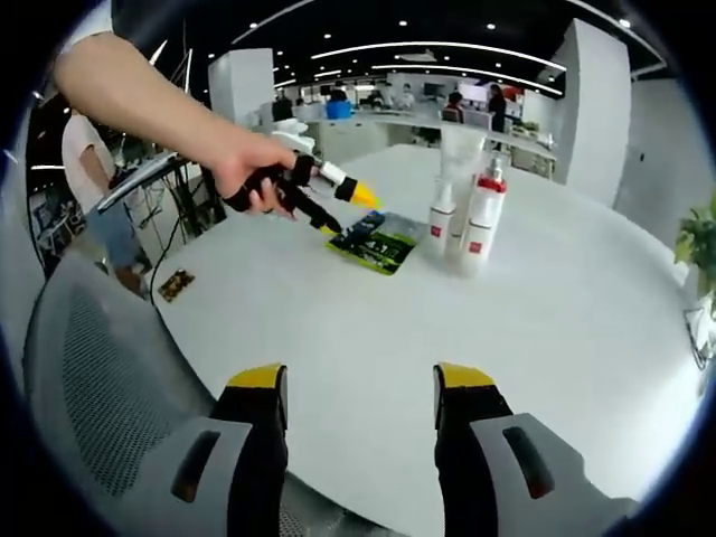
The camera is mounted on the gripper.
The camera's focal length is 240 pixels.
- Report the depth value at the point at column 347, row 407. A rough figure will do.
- 18 cm
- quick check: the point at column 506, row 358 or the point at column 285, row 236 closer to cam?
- the point at column 506, row 358
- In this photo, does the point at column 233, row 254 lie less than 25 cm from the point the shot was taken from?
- no
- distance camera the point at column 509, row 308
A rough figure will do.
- 25 cm
